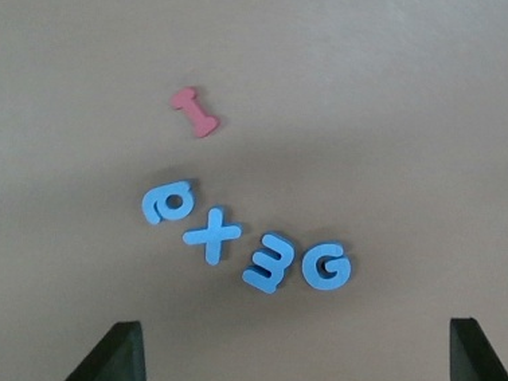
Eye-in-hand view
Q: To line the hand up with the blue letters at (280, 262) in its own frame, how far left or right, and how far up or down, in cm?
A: 2.2 cm left; 4.1 cm down
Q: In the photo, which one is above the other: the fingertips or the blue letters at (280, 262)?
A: the blue letters at (280, 262)
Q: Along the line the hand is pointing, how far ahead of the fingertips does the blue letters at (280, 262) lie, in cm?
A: 17.4 cm
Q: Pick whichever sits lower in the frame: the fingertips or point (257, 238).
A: the fingertips
